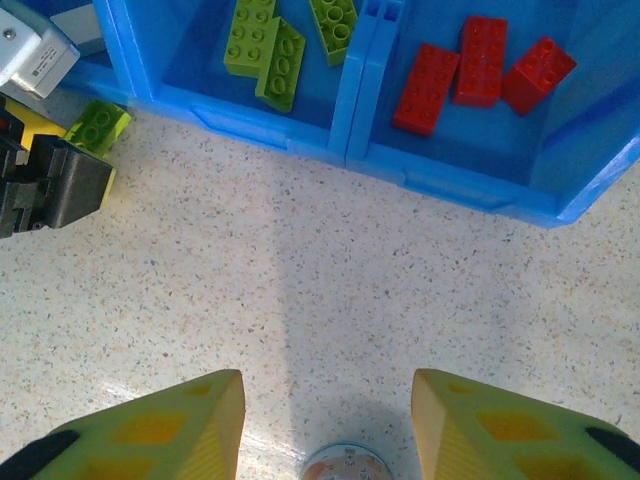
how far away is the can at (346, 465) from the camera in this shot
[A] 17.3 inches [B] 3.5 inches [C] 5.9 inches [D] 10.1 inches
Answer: [D] 10.1 inches
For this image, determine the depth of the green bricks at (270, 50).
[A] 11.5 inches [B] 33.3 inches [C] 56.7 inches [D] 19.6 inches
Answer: [A] 11.5 inches
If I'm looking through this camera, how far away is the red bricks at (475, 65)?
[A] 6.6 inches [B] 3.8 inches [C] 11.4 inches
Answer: [C] 11.4 inches
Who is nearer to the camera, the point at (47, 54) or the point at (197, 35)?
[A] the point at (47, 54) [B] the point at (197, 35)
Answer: [A] the point at (47, 54)
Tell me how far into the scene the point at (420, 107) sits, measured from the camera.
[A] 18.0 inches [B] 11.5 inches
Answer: [B] 11.5 inches
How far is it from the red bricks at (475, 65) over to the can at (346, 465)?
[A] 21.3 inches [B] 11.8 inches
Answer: [B] 11.8 inches
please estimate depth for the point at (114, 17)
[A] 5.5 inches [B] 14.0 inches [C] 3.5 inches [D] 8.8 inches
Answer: [D] 8.8 inches
